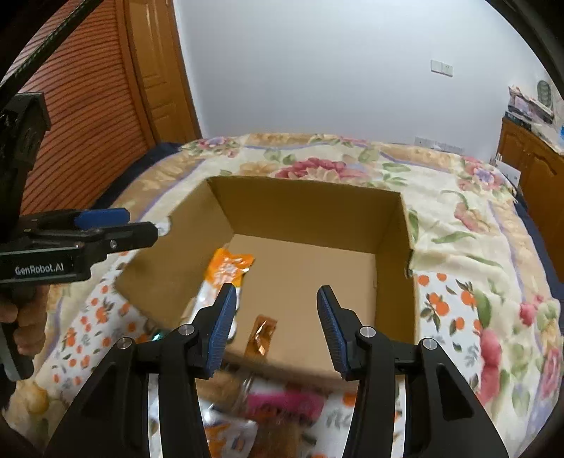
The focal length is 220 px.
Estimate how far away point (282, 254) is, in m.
0.37
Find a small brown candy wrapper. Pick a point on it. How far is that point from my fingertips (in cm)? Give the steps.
Where the fingertips would meet: pixel (277, 293), depth ≈ 12.9 cm
Small brown candy wrapper: pixel (263, 335), depth ≈ 26.0 cm
Ahead = object depth − fingertip depth = 26.0 − 12.9 = 13.1 cm
Right of the fingertips ≈ -1.8 cm
Down from the fingertips ≈ 9.5 cm
Straight-line distance = √(ahead² + right² + down²) = √(13.1² + (-1.8)² + 9.5²) = 16.3 cm
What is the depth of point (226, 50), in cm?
119.1
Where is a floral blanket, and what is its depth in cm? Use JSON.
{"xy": [317, 159], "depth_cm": 69.2}
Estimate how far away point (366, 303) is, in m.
0.28
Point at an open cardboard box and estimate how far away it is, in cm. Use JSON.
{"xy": [303, 197], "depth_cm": 31.6}
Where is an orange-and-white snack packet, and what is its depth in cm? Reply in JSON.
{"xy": [226, 271], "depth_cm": 33.5}
